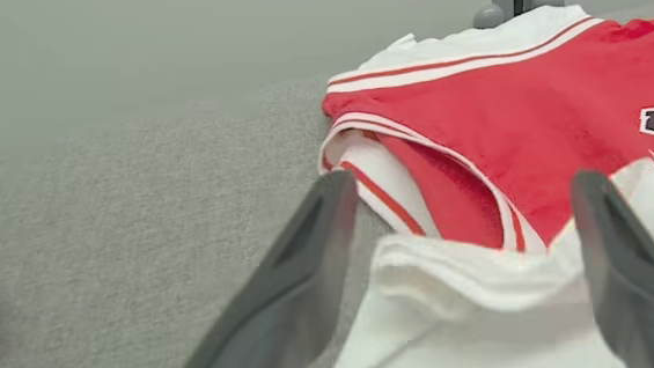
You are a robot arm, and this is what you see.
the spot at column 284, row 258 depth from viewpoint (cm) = 8.7
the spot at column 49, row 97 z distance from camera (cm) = 68.1
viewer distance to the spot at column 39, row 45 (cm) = 64.7
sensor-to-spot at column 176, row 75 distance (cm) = 67.4
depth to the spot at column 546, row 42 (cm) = 29.6
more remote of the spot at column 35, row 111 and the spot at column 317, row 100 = spot at column 35, row 111
